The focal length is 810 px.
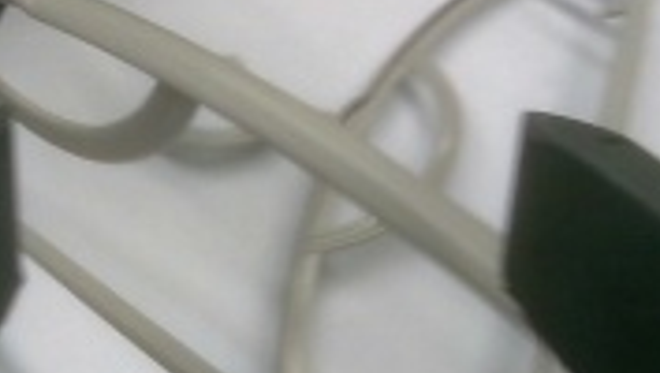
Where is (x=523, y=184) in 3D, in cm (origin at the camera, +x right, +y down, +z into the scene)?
(2.2, -0.1, 9.9)

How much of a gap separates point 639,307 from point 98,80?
1.051 feet

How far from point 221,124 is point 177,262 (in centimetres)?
7.3

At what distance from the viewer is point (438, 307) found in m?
0.314

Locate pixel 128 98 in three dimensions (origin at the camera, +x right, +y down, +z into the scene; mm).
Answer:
(-92, -40, 360)

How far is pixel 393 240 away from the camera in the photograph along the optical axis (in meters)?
0.329

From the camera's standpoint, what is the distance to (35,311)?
293 mm

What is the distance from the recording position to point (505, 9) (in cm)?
42.2

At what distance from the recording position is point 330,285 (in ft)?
1.032

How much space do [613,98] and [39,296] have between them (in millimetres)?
260

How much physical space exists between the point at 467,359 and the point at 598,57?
17.7 cm

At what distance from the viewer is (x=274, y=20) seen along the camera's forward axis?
15.82 inches

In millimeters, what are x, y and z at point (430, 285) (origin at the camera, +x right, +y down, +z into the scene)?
(36, 36, 319)

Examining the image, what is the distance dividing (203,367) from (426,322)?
8.3 centimetres

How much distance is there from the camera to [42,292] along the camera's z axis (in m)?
0.297

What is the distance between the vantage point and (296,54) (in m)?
0.388

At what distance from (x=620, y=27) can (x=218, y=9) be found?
19.8 cm

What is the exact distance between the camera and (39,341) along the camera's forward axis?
11.25 inches
